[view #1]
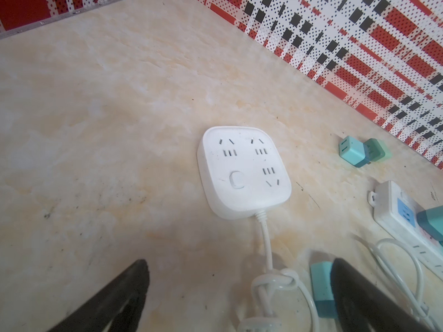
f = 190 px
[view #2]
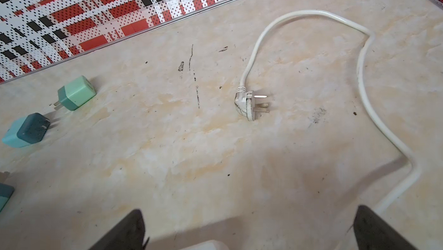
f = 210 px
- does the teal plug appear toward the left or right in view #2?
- Left
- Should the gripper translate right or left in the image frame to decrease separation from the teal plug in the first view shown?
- Right
